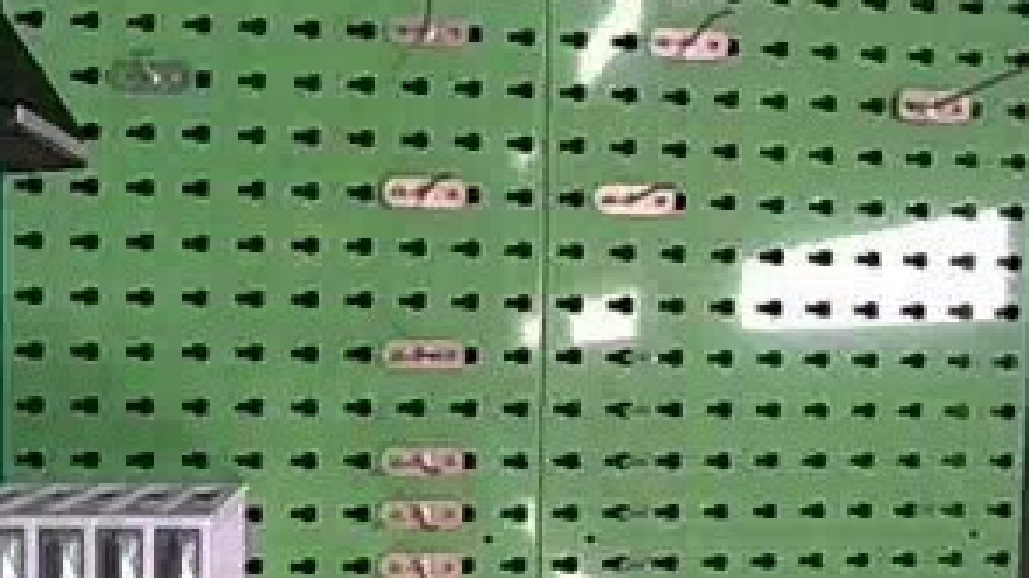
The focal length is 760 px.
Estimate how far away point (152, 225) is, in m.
0.68
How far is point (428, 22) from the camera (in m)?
0.69
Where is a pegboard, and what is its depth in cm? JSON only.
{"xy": [715, 390], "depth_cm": 72.5}
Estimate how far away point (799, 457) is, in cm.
73.3
